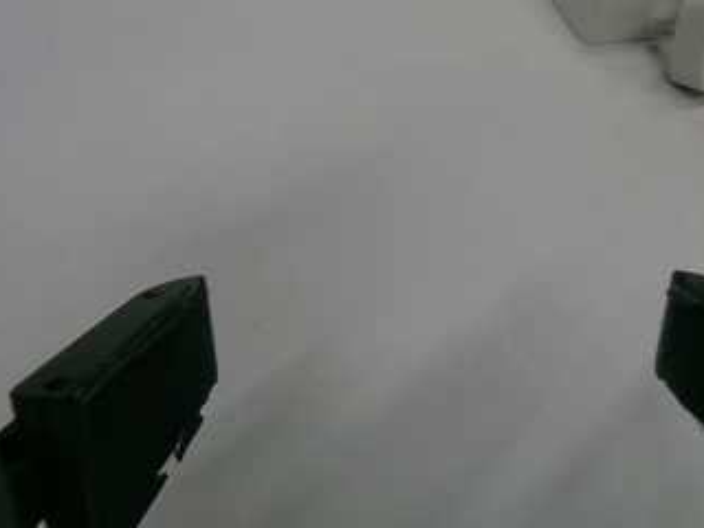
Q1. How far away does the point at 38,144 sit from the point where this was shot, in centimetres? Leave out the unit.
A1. 17.6

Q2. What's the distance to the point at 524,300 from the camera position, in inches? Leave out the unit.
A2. 5.3

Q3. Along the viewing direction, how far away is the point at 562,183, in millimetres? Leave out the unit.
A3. 159

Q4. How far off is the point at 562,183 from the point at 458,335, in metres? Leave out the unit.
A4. 0.070

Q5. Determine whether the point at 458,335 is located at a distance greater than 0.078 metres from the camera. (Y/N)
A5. Y

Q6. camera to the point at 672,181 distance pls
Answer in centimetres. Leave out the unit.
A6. 15.8

